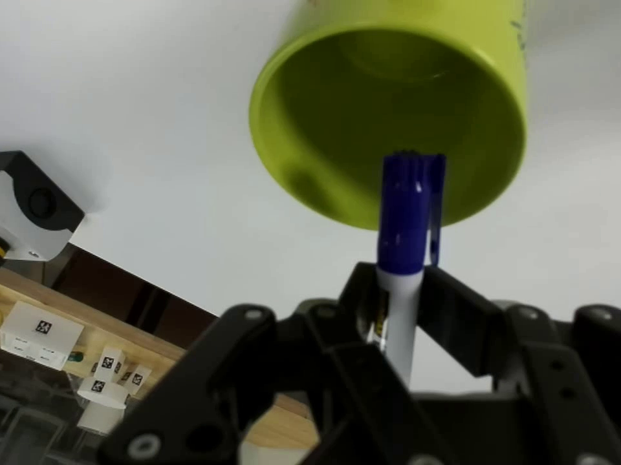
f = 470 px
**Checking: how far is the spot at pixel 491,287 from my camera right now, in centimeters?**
36.9 cm

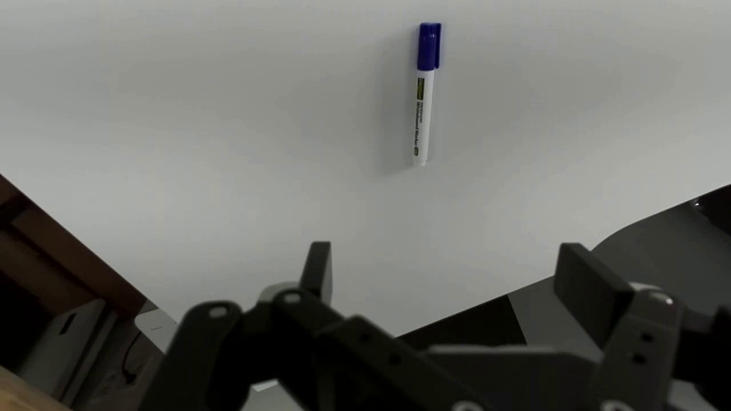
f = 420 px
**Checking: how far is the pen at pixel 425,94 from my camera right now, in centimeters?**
38.2 cm

